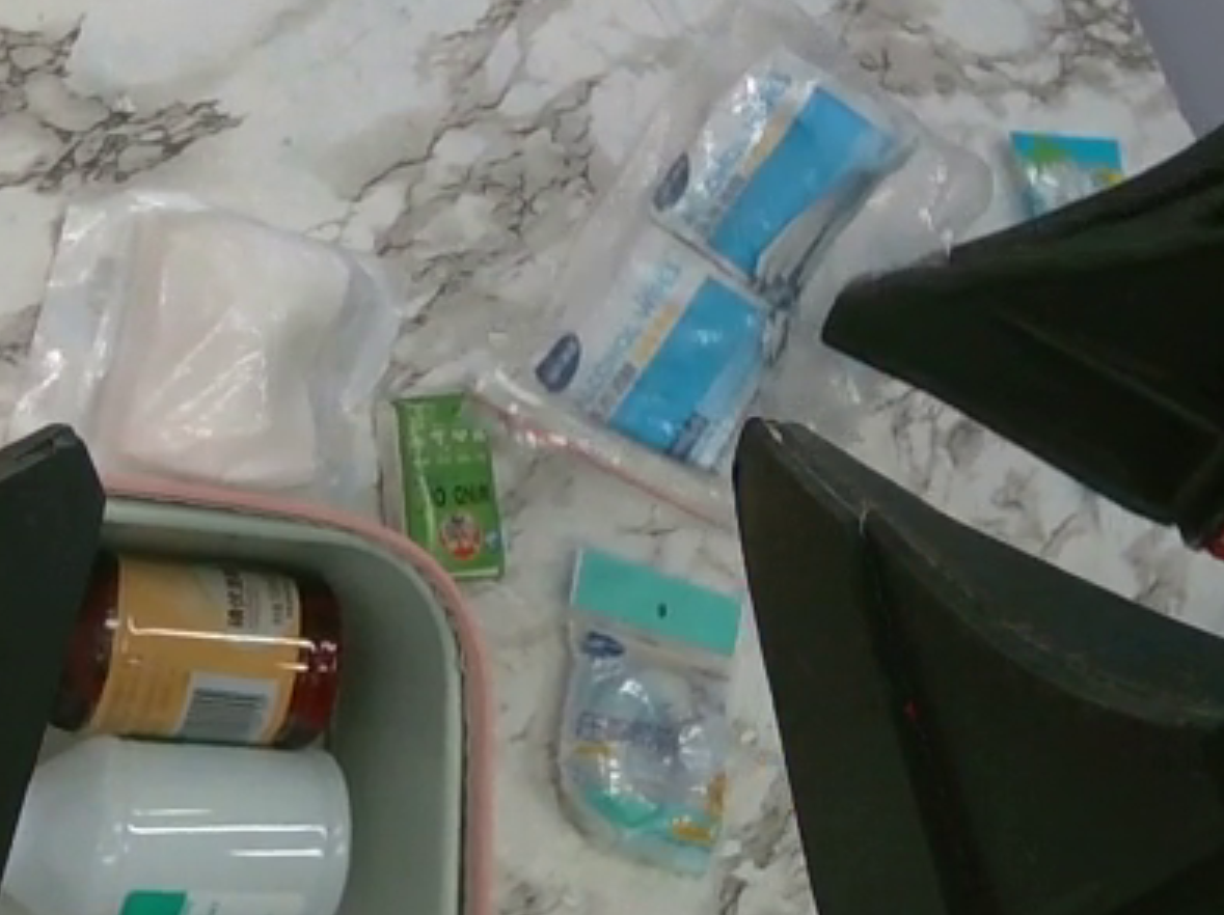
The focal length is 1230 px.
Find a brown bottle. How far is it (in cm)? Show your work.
Location: (188, 652)
Opposite edges: (191, 740), (209, 563)
Size in pixels = √((209 − 191)² + (740 − 563)²) = 178 px
Real size ≈ 4.3 cm
Distance from the camera = focal length × real size / size in pixels = 1230 × 4.3 / 178 = 29.7 cm
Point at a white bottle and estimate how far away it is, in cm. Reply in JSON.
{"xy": [144, 838], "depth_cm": 28.0}
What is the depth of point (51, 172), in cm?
36.4
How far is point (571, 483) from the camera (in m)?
0.424
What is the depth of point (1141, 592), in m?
0.559
